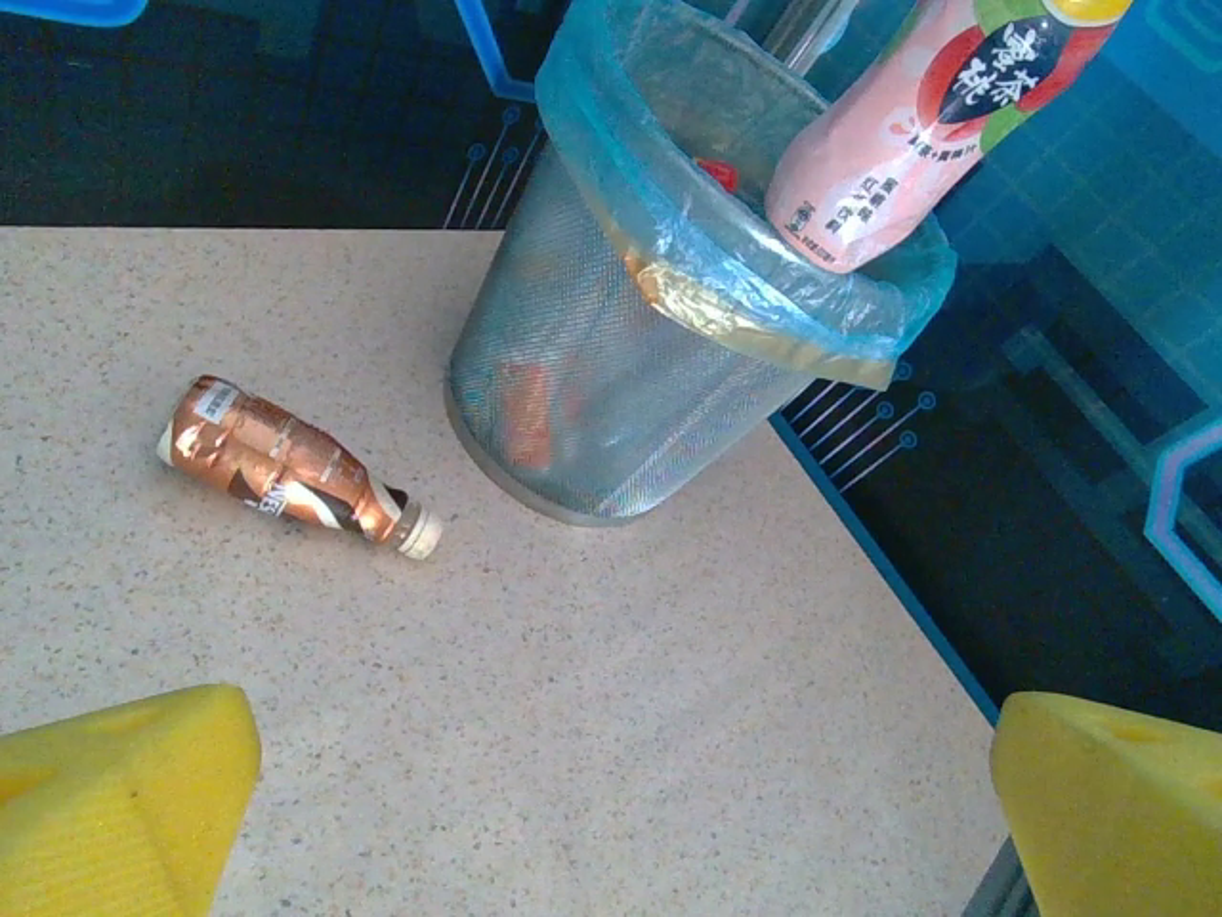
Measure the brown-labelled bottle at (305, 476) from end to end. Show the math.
Physical size ≈ 16.2 cm
Endpoints: (174, 411), (436, 542)
Apparent size = √((436 - 174)² + (542 - 411)²) = 293 px
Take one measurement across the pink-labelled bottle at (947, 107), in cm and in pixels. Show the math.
Physical size ≈ 5.8 cm
Endpoints: (892, 48), (986, 150)
Apparent size = √((986 - 892)² + (150 - 48)²) = 139 px
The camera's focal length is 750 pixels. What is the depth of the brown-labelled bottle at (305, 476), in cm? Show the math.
Distance from the camera = focal length · physical size / apparent size = 750 · 16.2 / 293 = 41.5 cm
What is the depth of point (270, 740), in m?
0.379
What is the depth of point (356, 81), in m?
0.524
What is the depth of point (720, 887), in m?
0.456
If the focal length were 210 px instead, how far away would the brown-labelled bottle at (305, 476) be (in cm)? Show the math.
Distance from the camera = focal length · physical size / apparent size = 210 · 16.2 / 293 = 11.6 cm
